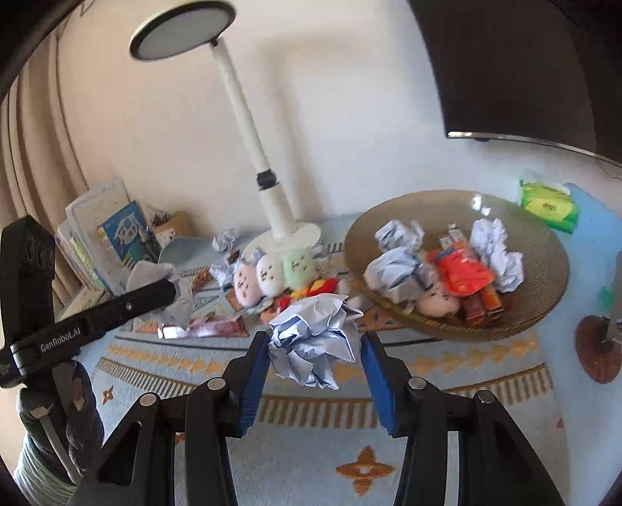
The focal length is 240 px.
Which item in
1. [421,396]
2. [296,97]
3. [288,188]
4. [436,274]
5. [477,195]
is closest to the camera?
[421,396]

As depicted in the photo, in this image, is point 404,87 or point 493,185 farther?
point 493,185

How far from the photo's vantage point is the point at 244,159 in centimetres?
44.3

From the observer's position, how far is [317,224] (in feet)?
1.62

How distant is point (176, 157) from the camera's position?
45.7cm

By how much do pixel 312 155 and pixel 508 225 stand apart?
364 millimetres

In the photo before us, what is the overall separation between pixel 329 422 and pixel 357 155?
0.43 metres

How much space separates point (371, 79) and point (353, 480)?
0.54 metres

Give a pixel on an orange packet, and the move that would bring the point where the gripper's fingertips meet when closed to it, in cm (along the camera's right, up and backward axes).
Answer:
[462, 272], offset (15.1, 4.0, -8.3)

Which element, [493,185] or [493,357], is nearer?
[493,357]

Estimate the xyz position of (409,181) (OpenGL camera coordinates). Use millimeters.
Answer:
(187, 186, -418)

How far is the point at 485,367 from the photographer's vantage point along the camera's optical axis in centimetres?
17.0

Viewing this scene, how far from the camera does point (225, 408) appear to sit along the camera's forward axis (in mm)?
67

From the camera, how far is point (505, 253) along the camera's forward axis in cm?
20.3

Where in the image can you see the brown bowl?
[544,272]

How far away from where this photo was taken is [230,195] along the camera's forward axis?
1.648 feet

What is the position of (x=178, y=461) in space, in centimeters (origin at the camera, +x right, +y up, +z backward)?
(-14.2, -19.5, -16.4)

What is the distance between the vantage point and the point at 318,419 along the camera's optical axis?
0.19 m

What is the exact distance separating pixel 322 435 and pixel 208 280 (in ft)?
1.18
